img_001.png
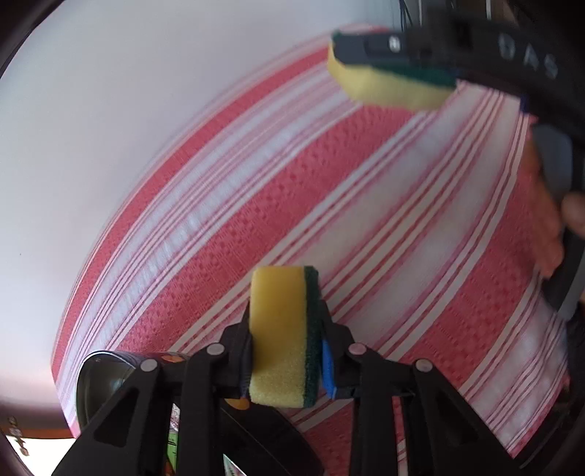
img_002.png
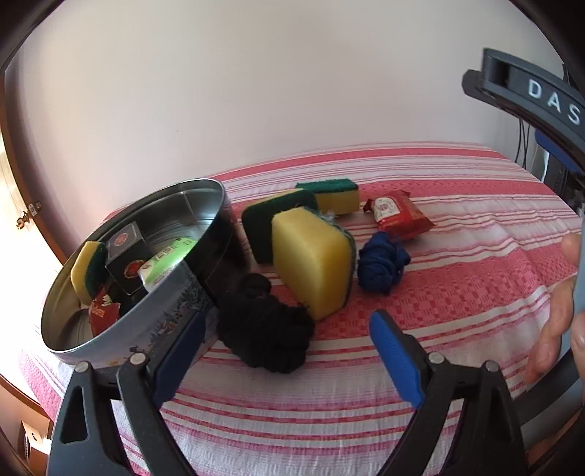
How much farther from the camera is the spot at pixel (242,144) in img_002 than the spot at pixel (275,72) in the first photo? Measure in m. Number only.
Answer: 0.191
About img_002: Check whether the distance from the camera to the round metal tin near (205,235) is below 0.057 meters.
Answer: No
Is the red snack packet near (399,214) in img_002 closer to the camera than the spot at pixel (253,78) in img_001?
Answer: Yes
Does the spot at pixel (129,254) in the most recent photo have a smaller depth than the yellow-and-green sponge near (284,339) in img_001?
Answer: No
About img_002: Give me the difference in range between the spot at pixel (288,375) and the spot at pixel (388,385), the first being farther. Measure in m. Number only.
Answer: 0.021
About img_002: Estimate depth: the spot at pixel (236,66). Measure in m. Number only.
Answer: 0.352
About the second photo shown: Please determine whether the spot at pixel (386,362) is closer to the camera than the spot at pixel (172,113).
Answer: Yes
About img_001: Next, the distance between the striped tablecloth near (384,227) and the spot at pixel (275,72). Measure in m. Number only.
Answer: 0.316
